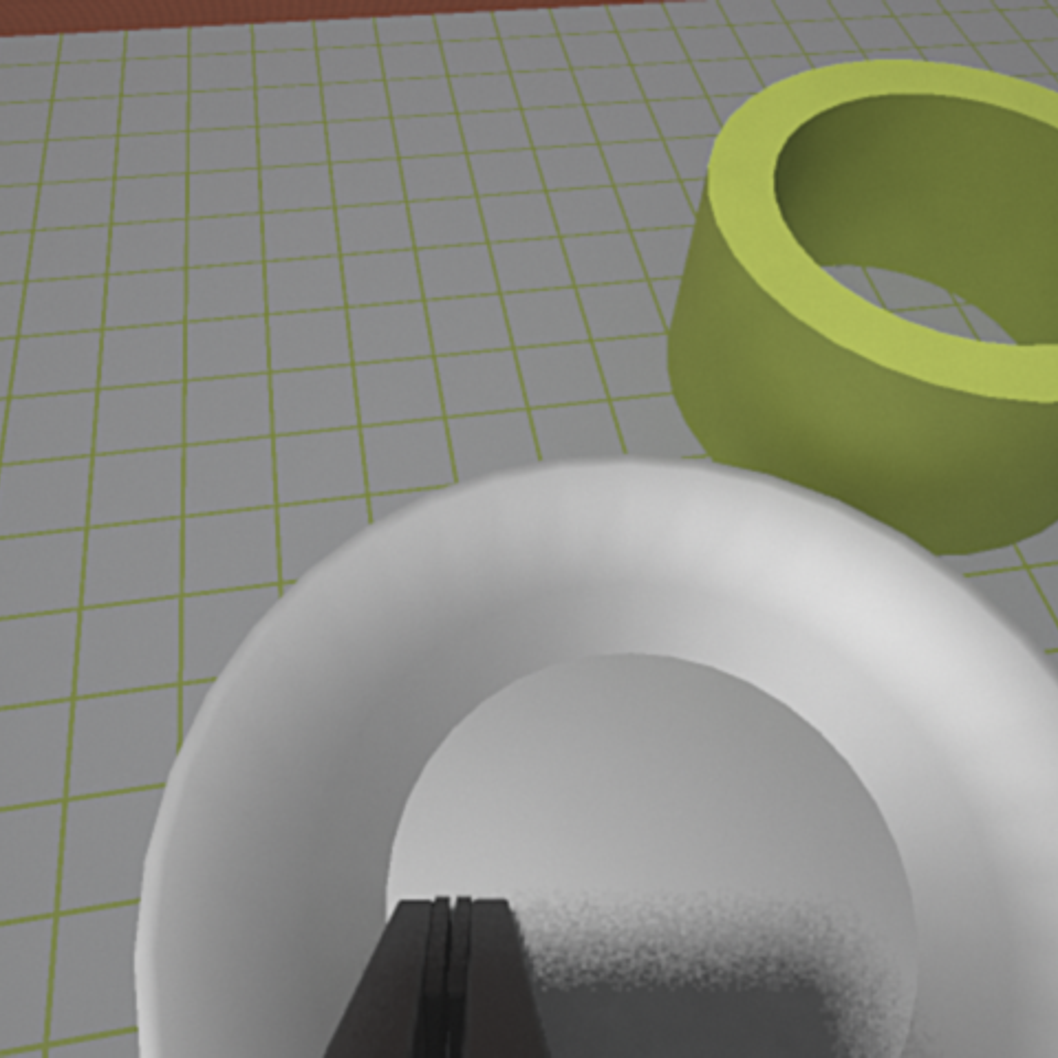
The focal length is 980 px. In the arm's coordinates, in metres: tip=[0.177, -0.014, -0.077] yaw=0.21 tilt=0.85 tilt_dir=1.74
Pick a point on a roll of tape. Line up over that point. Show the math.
Roll of tape: at (964, 225)
Spot straight below the gripper: (454, 941)
Gap right in the image ≈ 0.118 m
Gap up in the image ≈ 0.159 m
Image right, in the arm's axes = (cos(yaw), sin(yaw)) = (cos(0.21), sin(0.21)) = (0.978, 0.208)
Image up, in the arm's axes = (-sin(yaw), cos(yaw)) = (-0.208, 0.978)
Move = gap right * image right + gap up * image up = 0.118 * (0.978, 0.208) + 0.159 * (-0.208, 0.978) = (0.082, 0.180) m
New position = tip + move = (0.177, -0.014) + (0.082, 0.180) = (0.259, 0.166) m
Distance to move = sqrt(0.082^2 + 0.180^2) = 0.198 m
Already lined up (within 0.02 m)? 0.198 >= 0.02, so no
